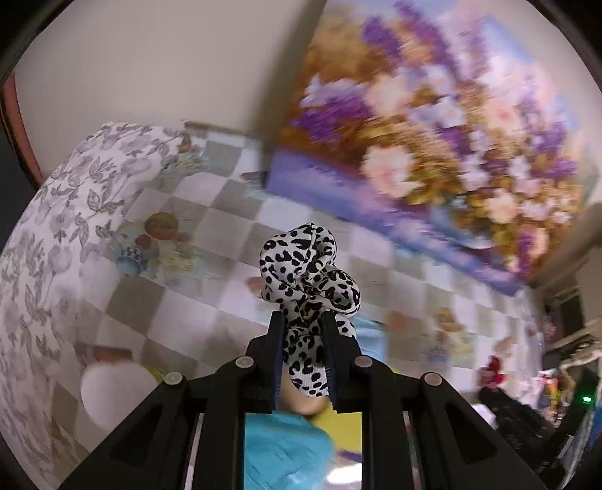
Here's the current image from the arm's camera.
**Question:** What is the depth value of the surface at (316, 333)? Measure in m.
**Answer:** It's 0.114m away.

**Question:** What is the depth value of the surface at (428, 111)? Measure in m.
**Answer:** It's 0.205m away.

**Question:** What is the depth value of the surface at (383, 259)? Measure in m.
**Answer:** It's 0.318m away.

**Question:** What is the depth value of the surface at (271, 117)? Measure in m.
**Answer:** It's 0.323m away.

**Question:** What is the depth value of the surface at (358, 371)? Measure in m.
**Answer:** It's 0.069m away.

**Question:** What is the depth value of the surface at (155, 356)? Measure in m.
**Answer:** It's 0.193m away.

